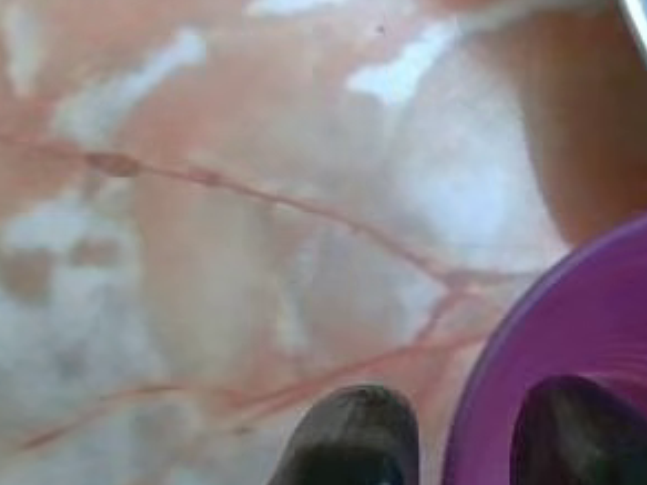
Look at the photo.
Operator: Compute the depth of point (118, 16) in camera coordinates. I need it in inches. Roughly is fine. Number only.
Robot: 8
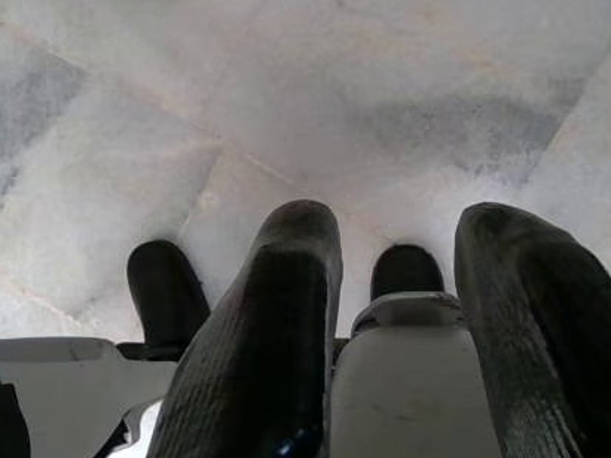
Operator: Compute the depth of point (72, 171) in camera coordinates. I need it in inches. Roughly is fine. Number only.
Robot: 26
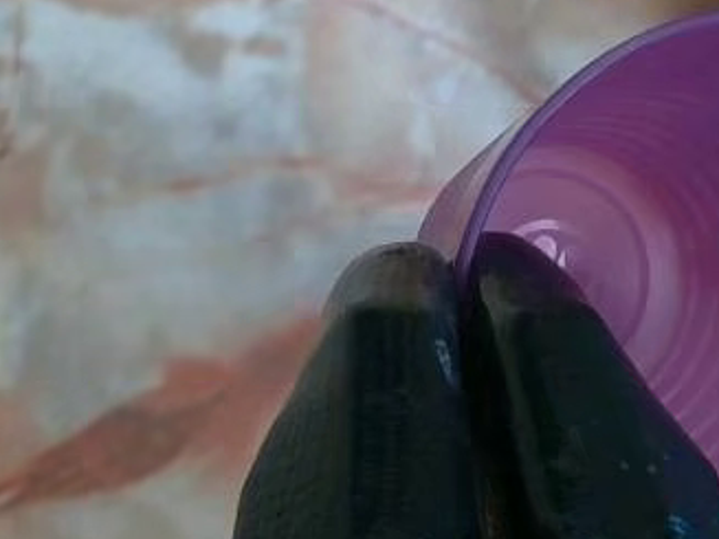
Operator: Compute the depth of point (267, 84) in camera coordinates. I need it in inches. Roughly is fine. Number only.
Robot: 8
